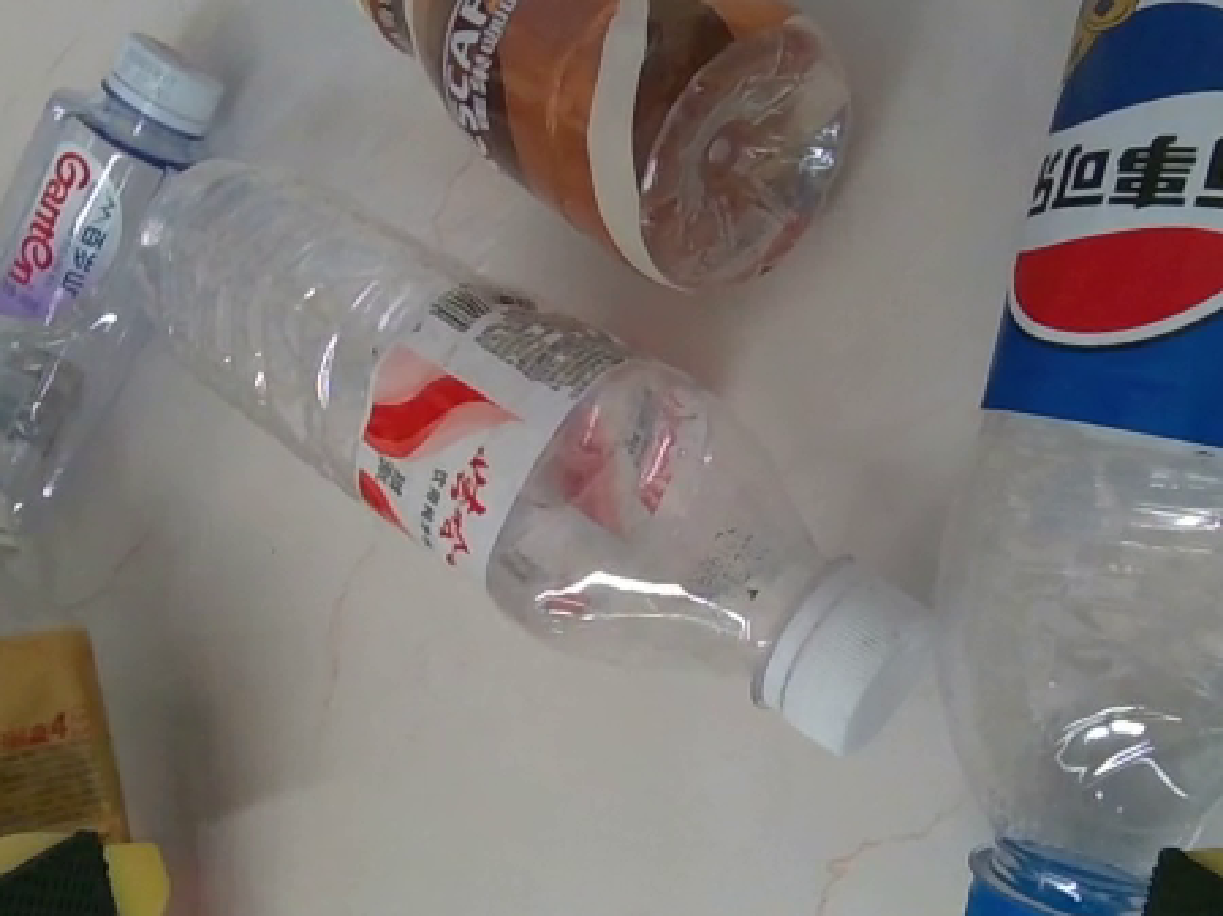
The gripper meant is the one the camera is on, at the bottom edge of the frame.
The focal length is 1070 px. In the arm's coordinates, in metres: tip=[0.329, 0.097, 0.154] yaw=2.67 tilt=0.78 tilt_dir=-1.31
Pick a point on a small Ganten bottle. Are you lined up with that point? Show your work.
Small Ganten bottle: at (52, 267)
Spot straight below the gripper: (964, 757)
Error right in the image ≈ -0.280 m
Error up in the image ≈ 0.129 m
Image right, in the arm's axes = (cos(yaw), sin(yaw)) = (cos(2.67), sin(2.67)) = (-0.891, 0.454)
Image up, in the arm's axes = (-sin(yaw), cos(yaw)) = (-0.454, -0.891)
Move = error right × image right + error up × image up = -0.280 × (-0.891, 0.454) + 0.129 × (-0.454, -0.891) = (0.191, -0.242) m
New position = tip + move = (0.329, 0.097) + (0.191, -0.242) = (0.520, -0.145) m
Distance to move = √(0.191² + (-0.242)²) = 0.308 m
Lined up (within 0.02 m)? 0.308 ≥ 0.02, so no
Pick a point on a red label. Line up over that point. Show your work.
Red label: at (463, 436)
Spot straight below the gripper: (964, 757)
Error right in the image ≈ -0.090 m
Error up in the image ≈ 0.057 m
Image right, in the arm's axes = (cos(yaw), sin(yaw)) = (cos(2.67), sin(2.67)) = (-0.891, 0.454)
Image up, in the arm's axes = (-sin(yaw), cos(yaw)) = (-0.454, -0.891)
Move = error right × image right + error up × image up = -0.090 × (-0.891, 0.454) + 0.057 × (-0.454, -0.891) = (0.054, -0.092) m
New position = tip + move = (0.329, 0.097) + (0.054, -0.092) = (0.383, 0.005) m
Distance to move = √(0.054² + (-0.092)²) = 0.107 m
Lined up before moving (within 0.02 m)? 0.107 ≥ 0.02, so no
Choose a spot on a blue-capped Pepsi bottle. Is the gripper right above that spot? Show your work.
Blue-capped Pepsi bottle: at (1191, 349)
Spot straight below the gripper: (964, 757)
Error right in the image ≈ 0.038 m
Error up in the image ≈ 0.062 m
Image right, in the arm's axes = (cos(yaw), sin(yaw)) = (cos(2.67), sin(2.67)) = (-0.891, 0.454)
Image up, in the arm's axes = (-sin(yaw), cos(yaw)) = (-0.454, -0.891)
Move = error right × image right + error up × image up = 0.038 × (-0.891, 0.454) + 0.062 × (-0.454, -0.891) = (-0.062, -0.038) m
New position = tip + move = (0.329, 0.097) + (-0.062, -0.038) = (0.267, 0.059) m
Distance to move = √((-0.062)² + (-0.038)²) = 0.073 m
Lined up (within 0.02 m)? 0.073 ≥ 0.02, so no
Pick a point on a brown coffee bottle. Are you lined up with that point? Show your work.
Brown coffee bottle: at (607, 63)
Spot straight below the gripper: (964, 757)
Error right in the image ≈ -0.056 m
Error up in the image ≈ 0.126 m
Image right, in the arm's axes = (cos(yaw), sin(yaw)) = (cos(2.67), sin(2.67)) = (-0.891, 0.454)
Image up, in the arm's axes = (-sin(yaw), cos(yaw)) = (-0.454, -0.891)
Move = error right × image right + error up × image up = -0.056 × (-0.891, 0.454) + 0.126 × (-0.454, -0.891) = (-0.007, -0.138) m
New position = tip + move = (0.329, 0.097) + (-0.007, -0.138) = (0.322, -0.041) m
Distance to move = √((-0.007)² + (-0.138)²) = 0.138 m
Lined up (within 0.02 m)? 0.138 ≥ 0.02, so no
